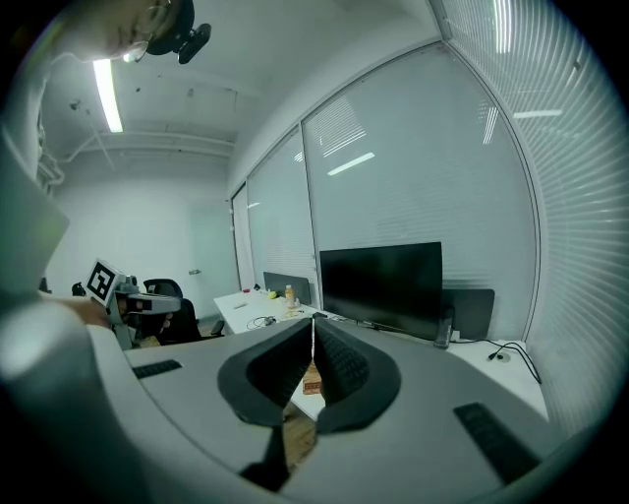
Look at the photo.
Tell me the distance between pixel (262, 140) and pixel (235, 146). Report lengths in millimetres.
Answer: 1432 millimetres
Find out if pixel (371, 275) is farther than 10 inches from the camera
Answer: yes
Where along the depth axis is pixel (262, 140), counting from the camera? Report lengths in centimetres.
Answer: 162.2 centimetres
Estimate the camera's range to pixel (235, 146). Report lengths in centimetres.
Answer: 245.1 centimetres
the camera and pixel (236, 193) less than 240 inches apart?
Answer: yes
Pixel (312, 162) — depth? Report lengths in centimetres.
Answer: 106.7 centimetres
